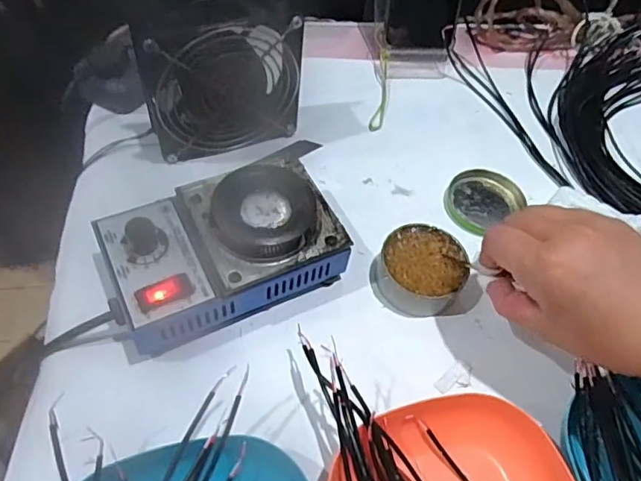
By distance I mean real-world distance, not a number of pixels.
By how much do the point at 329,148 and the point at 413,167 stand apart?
0.077 meters

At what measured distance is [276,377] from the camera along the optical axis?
1.101ft

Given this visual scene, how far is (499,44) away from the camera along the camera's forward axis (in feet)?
1.899

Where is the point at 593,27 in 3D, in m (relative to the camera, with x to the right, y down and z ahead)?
(0.302, -0.235, 0.559)

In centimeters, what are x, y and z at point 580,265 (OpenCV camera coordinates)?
(13.8, 1.3, 26.9)

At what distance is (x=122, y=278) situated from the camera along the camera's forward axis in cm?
32.1

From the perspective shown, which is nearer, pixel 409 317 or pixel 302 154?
pixel 409 317

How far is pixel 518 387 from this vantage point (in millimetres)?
347

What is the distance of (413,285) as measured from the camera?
357 mm

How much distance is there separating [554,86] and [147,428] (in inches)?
19.69

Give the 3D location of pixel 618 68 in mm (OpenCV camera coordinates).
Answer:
(330, -190, 559)

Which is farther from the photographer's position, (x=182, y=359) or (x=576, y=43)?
(x=576, y=43)

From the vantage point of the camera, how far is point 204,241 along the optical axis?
13.48 inches

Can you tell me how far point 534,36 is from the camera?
590 millimetres

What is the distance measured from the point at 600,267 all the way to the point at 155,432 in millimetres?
268

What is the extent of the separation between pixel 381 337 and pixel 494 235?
107 millimetres

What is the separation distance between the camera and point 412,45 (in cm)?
53.3

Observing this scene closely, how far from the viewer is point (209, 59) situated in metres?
0.375

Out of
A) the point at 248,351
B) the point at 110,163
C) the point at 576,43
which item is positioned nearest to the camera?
the point at 248,351

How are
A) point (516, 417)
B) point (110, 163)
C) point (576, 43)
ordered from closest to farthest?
point (516, 417) < point (110, 163) < point (576, 43)

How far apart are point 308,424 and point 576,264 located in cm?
18.3

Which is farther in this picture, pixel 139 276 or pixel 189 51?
pixel 189 51

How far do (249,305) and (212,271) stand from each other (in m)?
0.034
